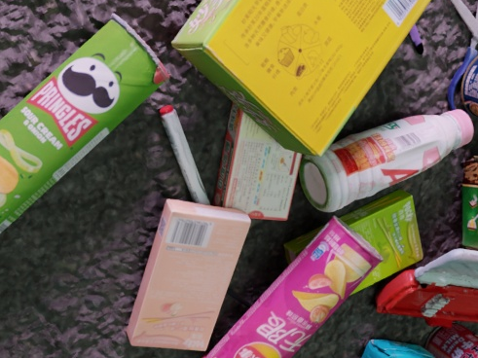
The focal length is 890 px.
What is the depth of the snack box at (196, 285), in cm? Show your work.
Edge pixels: (212, 205), (168, 349)
Physical size ≈ 14.9 cm
Size in pixels = sqrt((212 - 168)^2 + (349 - 205)^2) = 151 px
Distance from the camera = focal length * physical size / size in pixels = 890 * 14.9 / 151 = 87.8 cm
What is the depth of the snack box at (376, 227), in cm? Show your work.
Edge pixels: (286, 260), (413, 200)
Physical size ≈ 15.6 cm
Size in pixels = sqrt((413 - 286)^2 + (260 - 200)^2) = 140 px
Distance from the camera = focal length * physical size / size in pixels = 890 * 15.6 / 140 = 99.2 cm
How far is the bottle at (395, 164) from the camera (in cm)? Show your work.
Edge pixels: (304, 193), (469, 115)
Physical size ≈ 19.3 cm
Size in pixels = sqrt((469 - 304)^2 + (193 - 115)^2) = 183 px
Distance from the camera = focal length * physical size / size in pixels = 890 * 19.3 / 183 = 93.9 cm
